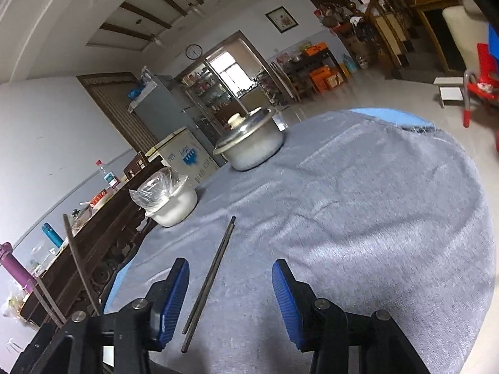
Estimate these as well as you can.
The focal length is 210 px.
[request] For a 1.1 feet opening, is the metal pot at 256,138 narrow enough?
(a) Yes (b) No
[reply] (a)
